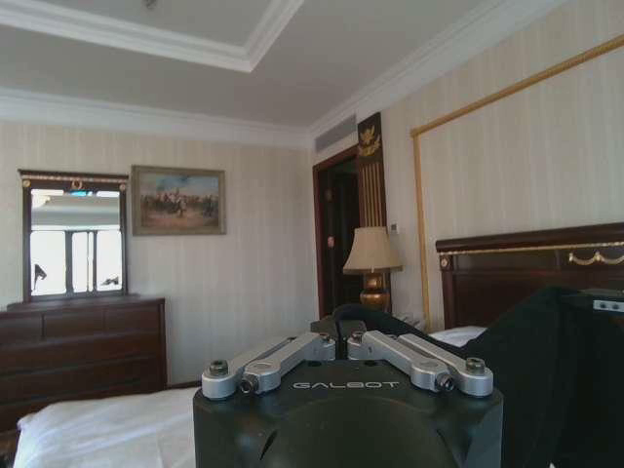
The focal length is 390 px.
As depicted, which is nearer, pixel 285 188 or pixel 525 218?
pixel 525 218

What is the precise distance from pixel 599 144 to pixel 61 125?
3559mm

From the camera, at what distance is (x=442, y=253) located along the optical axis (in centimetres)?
240.3

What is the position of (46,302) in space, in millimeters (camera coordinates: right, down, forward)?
(-1933, 461, 2764)

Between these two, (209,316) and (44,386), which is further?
(209,316)

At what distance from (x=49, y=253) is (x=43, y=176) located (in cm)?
57.4

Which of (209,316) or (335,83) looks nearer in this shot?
(335,83)

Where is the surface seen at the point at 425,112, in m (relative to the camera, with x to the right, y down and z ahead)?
(0.768, -0.863, 2.607)

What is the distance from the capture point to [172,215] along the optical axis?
11.056 feet

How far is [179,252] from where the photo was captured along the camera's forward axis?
3392 millimetres

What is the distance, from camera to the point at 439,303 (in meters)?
2.508

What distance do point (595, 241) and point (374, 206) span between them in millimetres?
1636

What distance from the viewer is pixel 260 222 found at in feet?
12.357

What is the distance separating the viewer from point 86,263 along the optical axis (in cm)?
300.9

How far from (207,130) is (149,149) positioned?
555 mm

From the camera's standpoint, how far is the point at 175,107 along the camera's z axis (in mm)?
3310

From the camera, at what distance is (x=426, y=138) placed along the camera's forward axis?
8.540 feet
